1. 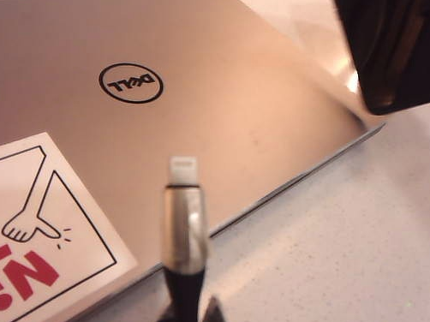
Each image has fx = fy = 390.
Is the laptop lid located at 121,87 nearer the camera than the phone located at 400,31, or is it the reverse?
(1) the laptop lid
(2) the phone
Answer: (1)
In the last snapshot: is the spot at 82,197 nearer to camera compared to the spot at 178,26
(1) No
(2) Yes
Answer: (2)
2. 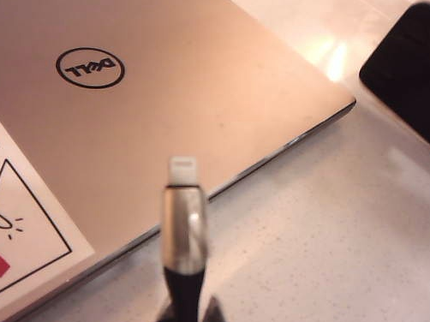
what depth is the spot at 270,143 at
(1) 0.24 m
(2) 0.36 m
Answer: (1)
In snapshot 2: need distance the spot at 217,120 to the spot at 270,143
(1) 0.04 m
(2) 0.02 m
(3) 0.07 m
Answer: (1)
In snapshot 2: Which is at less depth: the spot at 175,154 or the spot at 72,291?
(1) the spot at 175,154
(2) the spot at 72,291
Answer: (2)
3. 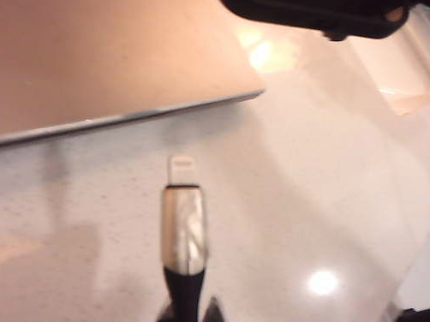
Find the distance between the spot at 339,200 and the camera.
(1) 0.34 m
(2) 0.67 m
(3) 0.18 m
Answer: (1)
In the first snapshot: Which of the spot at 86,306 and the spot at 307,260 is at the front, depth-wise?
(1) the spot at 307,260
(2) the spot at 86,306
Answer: (2)
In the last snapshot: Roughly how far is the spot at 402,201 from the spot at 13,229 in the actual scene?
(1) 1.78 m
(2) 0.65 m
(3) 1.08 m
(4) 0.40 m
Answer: (4)
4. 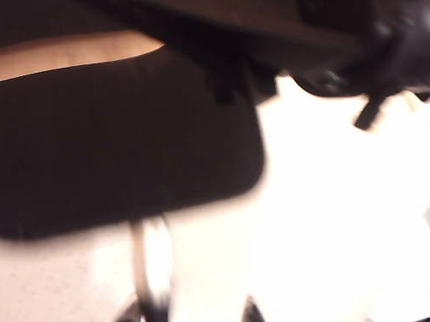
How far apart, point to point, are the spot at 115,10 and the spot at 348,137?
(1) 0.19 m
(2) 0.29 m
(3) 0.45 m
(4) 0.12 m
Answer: (3)
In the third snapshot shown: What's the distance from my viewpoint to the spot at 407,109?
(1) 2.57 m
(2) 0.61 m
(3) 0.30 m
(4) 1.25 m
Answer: (2)
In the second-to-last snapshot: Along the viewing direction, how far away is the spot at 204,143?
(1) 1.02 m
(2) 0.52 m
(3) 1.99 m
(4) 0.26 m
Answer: (4)
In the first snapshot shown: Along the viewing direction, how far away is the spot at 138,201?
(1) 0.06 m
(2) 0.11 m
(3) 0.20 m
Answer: (3)
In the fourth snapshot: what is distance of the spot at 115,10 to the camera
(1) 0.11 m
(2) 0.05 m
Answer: (1)
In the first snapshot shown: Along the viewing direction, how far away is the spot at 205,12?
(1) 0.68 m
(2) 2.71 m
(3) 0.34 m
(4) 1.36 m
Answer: (3)
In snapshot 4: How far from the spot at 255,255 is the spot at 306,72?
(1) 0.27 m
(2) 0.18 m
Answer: (2)
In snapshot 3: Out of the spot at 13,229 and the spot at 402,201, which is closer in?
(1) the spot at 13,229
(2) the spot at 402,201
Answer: (1)
